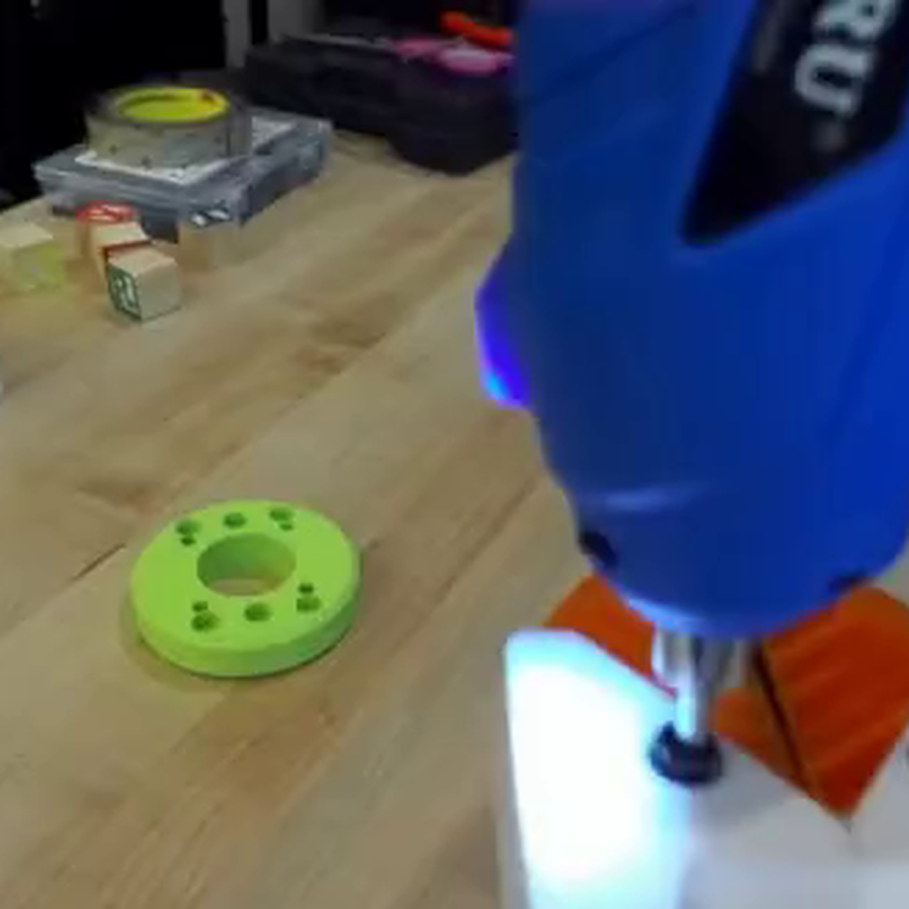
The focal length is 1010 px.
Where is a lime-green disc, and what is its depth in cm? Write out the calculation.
Pixel: (242, 580)
Edge pixels: (131, 590), (356, 590)
Size in the image = 356 - 131 = 225 px
True size ≈ 8.5 cm
Depth = focal length * true size / size in the image = 1010 * 8.5 / 225 = 38.2 cm
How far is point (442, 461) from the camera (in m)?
0.493
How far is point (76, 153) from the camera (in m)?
0.704
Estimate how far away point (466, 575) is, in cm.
42.9
